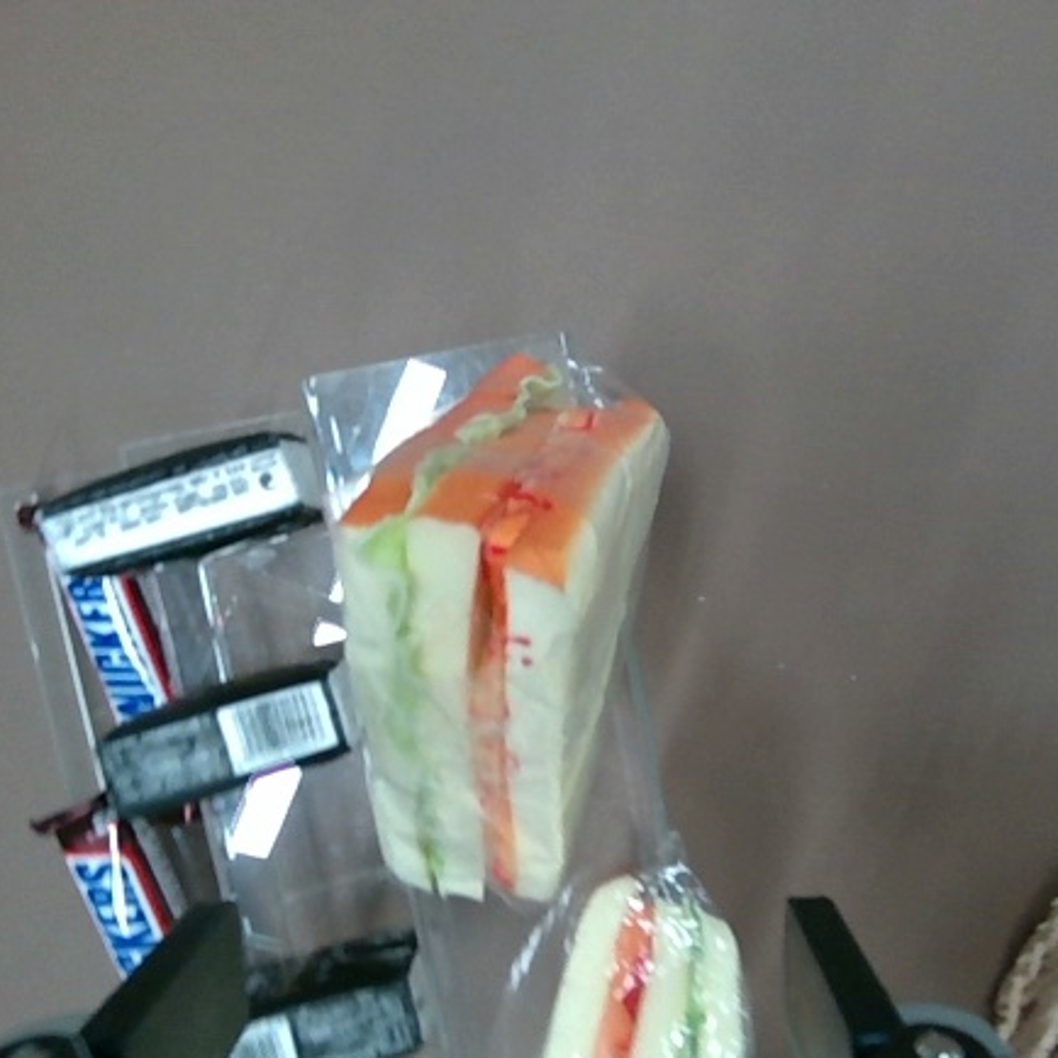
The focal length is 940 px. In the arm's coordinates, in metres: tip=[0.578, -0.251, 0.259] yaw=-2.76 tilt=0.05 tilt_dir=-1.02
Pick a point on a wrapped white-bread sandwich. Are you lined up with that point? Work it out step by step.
Wrapped white-bread sandwich: pixel (642, 1039)
Spot straight below the gripper: (542, 801)
Error right in the image: about 0.023 m
Error up in the image: about -0.071 m
Image right, in the arm's axes = (cos(yaw), sin(yaw)) = (cos(-2.76), sin(-2.76)) = (-0.928, -0.372)
Image up, in the arm's axes = (-sin(yaw), cos(yaw)) = (0.372, -0.928)
Move = error right * image right + error up * image up = 0.023 * (-0.928, -0.372) + (-0.071) * (0.372, -0.928) = (-0.048, 0.057) m
New position = tip + move = (0.578, -0.251) + (-0.048, 0.057) = (0.530, -0.194) m
Distance to move = sqrt((-0.048)^2 + 0.057^2) = 0.075 m
Lined up (within 0.02 m)? 0.075 >= 0.02, so no
